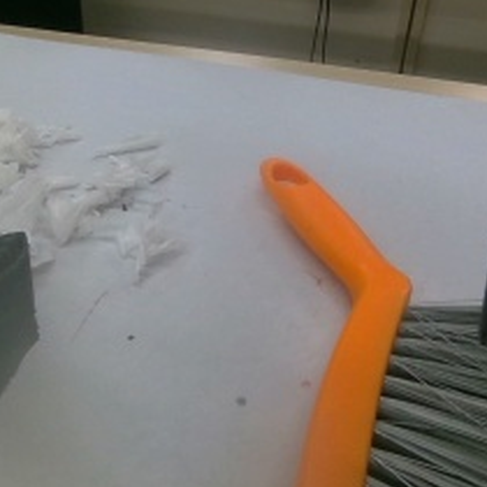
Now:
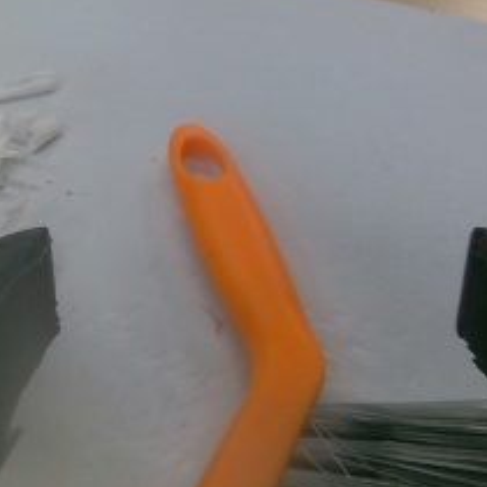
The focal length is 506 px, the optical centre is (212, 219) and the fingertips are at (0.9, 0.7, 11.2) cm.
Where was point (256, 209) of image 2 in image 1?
[335, 206]
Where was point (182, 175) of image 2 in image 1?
[275, 185]
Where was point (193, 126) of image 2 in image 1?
[276, 158]
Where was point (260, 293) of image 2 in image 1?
[351, 251]
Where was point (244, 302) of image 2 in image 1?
[340, 258]
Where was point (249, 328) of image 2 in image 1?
[346, 274]
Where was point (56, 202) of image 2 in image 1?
[176, 212]
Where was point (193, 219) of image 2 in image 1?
[289, 210]
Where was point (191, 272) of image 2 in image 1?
[290, 250]
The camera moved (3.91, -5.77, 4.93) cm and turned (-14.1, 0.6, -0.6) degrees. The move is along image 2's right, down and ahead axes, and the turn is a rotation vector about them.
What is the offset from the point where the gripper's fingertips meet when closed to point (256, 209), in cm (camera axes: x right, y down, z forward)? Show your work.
Match in image 1: (335, 206)
Lens distortion: small
Without the rotation = (335, 206) rotated by (14.1, -0.6, 0.6) degrees = (335, 80)
Shift in y = 80 - 209 = -129 px
Pixels from centre = 80 - 219 = -139 px
Depth = (focal length * move down - pixels from centre * move ahead) / shift = (506 * (-5.77) - (-139) * 4.93) / (-129) = (-2919.62 - (-685.27)) / (-129) = -2234.35 / (-129) = 17.3 cm
Right of the camera = (x - centre x) * depth / focal length = (256 - 212) * 17.3 / 506 = 1.5 cm
Down from the camera = (y - centre y) * depth / focal length = (209 - 219) * 17.3 / 506 = -0.3 cm
Offset = (right, down, depth) - fingertips = (1.5, -0.3, 17.3) - (0.9, 0.7, 11.2) = (0.6, -1.0, 6.1) cm
If I closed now, would that point be between the fingertips? no
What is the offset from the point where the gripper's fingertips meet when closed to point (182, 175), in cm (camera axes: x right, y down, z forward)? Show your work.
Match in image 1: (275, 185)
Lens distortion: small
Without the rotation = (275, 185) rotated by (14.1, -0.6, 0.6) degrees = (274, 56)
Shift in y = 56 - 175 = -119 px
Pixels from centre = 56 - 219 = -163 px
Depth = (focal length * move down - pixels from centre * move ahead) / shift = (506 * (-5.77) - (-163) * 4.93) / (-119) = (-2919.62 - (-803.59)) / (-119) = -2116.03 / (-119) = 17.8 cm
Right of the camera = (x - centre x) * depth / focal length = (182 - 212) * 17.8 / 506 = -1.1 cm
Down from the camera = (y - centre y) * depth / focal length = (175 - 219) * 17.8 / 506 = -1.5 cm
Offset = (right, down, depth) - fingertips = (-1.1, -1.5, 17.8) - (0.9, 0.7, 11.2) = (-2.0, -2.2, 6.6) cm
If I closed now, would that point be between the fingertips? no
